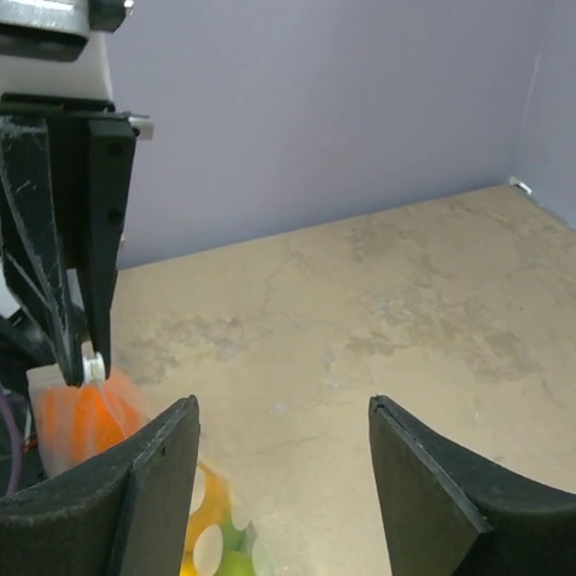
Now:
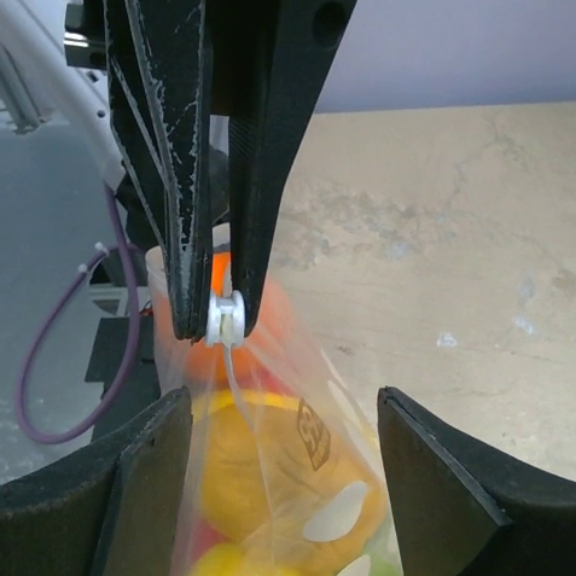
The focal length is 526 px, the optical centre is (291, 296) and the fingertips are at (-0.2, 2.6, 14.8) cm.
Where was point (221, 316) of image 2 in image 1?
[91, 365]
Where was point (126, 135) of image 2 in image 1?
[17, 289]
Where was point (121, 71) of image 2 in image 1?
[10, 254]
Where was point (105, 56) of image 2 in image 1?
[0, 250]
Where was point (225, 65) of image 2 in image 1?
[69, 239]
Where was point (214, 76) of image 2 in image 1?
[64, 246]
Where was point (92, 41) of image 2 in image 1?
out of view
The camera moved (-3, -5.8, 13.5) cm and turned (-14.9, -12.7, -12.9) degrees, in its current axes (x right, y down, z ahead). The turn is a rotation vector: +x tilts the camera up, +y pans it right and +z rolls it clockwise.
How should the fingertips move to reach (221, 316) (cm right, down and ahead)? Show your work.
Match in image 1: (91, 365)
Lens distortion: small
With the camera's turn undone = (91, 365) rotated by (14.9, 12.7, 12.9) degrees = (220, 196)
Parallax in y = 196 - 316 = -120 px
Pixels from centre = 196 - 296 = -100 px
Depth = (focal length · move down - pixels from centre · move ahead) / parallax = (526 · (-5.8) - (-100) · 13.5) / (-120) = (-3050.8 - (-1350)) / (-120) = -1700.8 / (-120) = 14.2 cm
Right of the camera = (x - centre x) · depth / focal length = (221 - 291) · 14.2 / 526 = -1.9 cm
Down from the camera = (y - centre y) · depth / focal length = (316 - 296) · 14.2 / 526 = 0.5 cm
Offset = (right, down, depth) - fingertips = (-1.9, 0.5, 14.2) - (-0.2, 2.6, 14.8) = (-1.7, -2.1, -0.6) cm
Between the fingers? no
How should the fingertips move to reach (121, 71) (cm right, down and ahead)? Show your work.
Match in image 1: (10, 254)
Lens distortion: too large to triangulate
Estimated depth ≈ 14.4 cm
Right of the camera = (x - centre x) · depth / focal length = (121 - 291) · 14.4 / 526 = -4.7 cm
Down from the camera = (y - centre y) · depth / focal length = (71 - 296) · 14.4 / 526 = -6.2 cm
Offset = (right, down, depth) - fingertips = (-4.7, -6.2, 14.4) - (-0.2, 2.6, 14.8) = (-4.5, -8.8, -0.4) cm
Between the fingers? no
